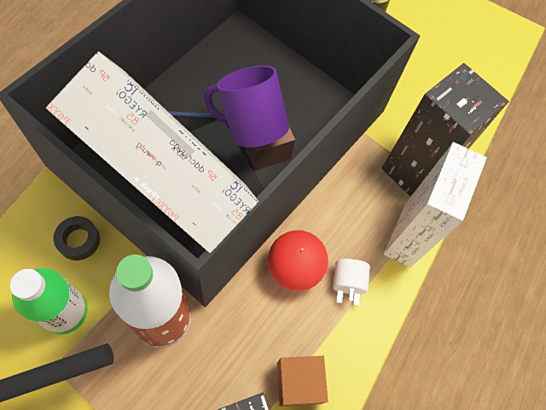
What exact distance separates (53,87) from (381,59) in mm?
424

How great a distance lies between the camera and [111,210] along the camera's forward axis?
619 millimetres

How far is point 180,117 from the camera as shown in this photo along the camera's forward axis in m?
0.777

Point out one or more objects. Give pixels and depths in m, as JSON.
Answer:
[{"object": "box", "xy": [436, 205], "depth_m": 0.559}]

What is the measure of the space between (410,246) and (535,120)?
3.954 feet

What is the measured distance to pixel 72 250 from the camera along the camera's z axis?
0.673 meters

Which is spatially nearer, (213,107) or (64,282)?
(64,282)

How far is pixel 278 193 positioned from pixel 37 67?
1.004 ft

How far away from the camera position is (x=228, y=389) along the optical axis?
0.638m

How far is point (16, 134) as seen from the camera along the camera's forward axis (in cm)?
148.1

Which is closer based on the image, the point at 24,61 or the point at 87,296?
the point at 87,296

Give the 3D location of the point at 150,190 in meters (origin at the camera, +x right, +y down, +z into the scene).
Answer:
(-0.118, -0.014, 0.509)

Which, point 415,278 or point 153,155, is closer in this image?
point 153,155

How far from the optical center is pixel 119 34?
66.5 centimetres

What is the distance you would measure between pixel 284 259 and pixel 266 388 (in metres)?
0.158

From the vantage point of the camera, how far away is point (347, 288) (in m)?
0.671

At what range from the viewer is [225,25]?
2.791 ft

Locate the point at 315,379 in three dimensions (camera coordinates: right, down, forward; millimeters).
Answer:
(48, 198, 601)
